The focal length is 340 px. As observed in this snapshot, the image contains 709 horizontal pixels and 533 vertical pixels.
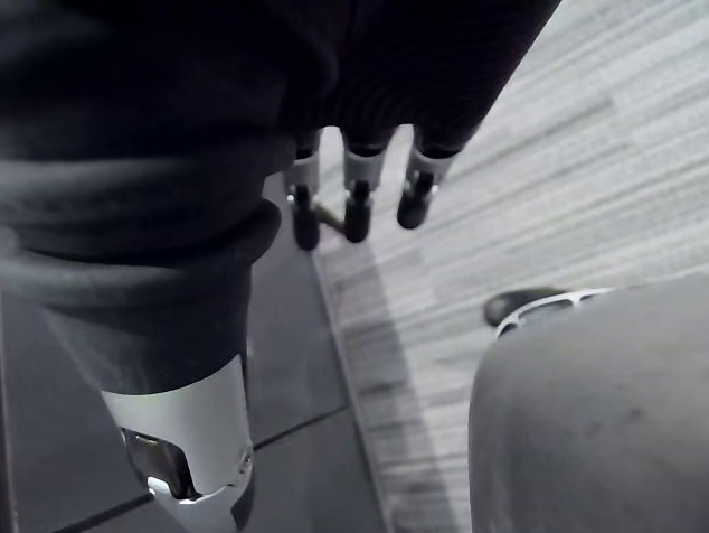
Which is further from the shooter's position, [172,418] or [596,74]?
[596,74]

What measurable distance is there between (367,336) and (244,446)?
22.17 inches

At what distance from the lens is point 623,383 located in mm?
102

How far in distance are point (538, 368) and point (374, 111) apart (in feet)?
0.361

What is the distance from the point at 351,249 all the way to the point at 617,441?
590mm

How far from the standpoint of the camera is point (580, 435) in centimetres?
9.9

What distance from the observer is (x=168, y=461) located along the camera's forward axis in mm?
65

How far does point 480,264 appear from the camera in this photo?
554 mm

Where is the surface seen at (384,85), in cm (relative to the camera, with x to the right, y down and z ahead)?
(0.6, -3.8, 7.4)

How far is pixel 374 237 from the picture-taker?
0.648m

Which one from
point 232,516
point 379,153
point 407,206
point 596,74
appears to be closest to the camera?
point 232,516

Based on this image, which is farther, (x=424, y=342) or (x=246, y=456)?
(x=424, y=342)

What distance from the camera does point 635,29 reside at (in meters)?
0.494

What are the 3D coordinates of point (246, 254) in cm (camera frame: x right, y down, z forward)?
(-2.0, -0.2, 6.3)

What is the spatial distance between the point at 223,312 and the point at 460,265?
543mm

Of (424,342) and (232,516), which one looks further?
(424,342)

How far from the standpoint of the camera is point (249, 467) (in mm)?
91

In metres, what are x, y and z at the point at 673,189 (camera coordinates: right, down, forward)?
(0.422, -0.101, 0.457)

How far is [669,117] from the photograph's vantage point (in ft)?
1.524

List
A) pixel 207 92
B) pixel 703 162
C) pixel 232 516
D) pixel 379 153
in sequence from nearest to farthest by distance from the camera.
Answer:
1. pixel 207 92
2. pixel 232 516
3. pixel 379 153
4. pixel 703 162

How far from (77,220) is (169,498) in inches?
2.45

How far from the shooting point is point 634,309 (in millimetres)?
130

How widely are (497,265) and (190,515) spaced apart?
0.543m
